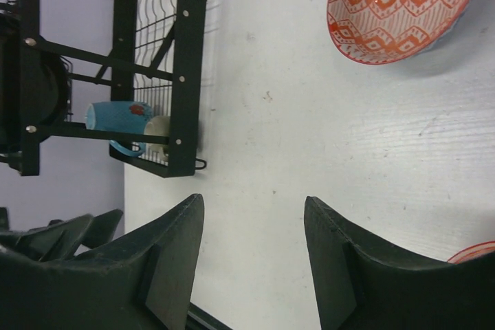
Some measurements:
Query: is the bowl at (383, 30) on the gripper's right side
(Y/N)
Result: Y
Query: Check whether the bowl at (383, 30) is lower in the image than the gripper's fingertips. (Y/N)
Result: N
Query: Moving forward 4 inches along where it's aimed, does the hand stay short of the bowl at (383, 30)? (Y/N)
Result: Y
